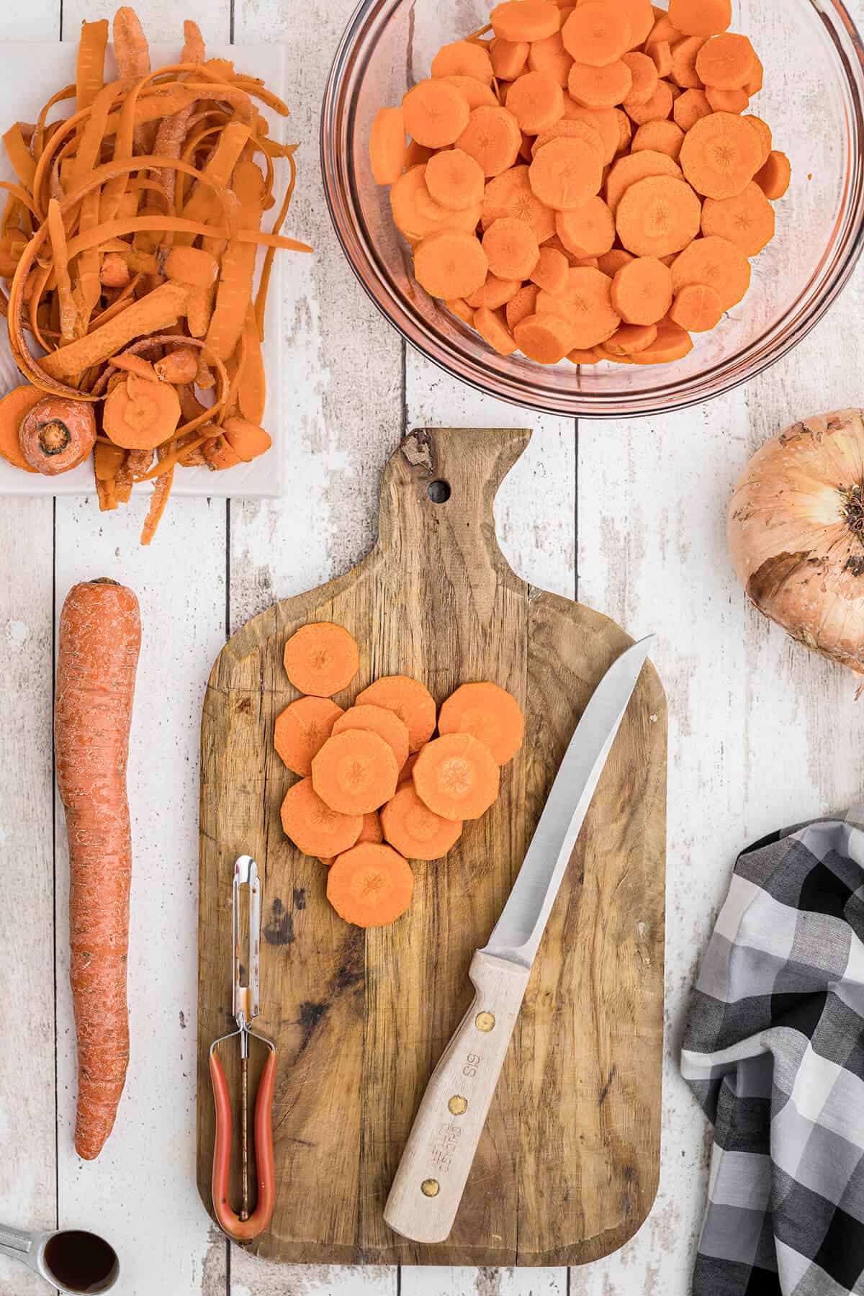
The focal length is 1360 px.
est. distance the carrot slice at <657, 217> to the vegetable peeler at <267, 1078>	15.1 in
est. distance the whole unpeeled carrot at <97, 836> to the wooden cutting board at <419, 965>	5.8 in
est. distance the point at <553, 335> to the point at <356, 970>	11.0 in
